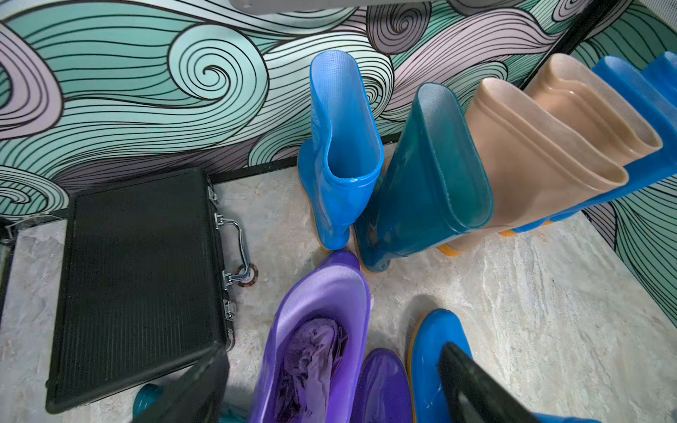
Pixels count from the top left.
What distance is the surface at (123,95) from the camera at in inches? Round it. 14 inches
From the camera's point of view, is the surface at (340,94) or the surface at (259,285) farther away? The surface at (259,285)
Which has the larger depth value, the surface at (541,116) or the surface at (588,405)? The surface at (588,405)
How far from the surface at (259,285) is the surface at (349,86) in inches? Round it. 13 inches
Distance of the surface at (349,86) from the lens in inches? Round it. 10 inches
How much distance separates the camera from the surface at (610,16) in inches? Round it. 19 inches
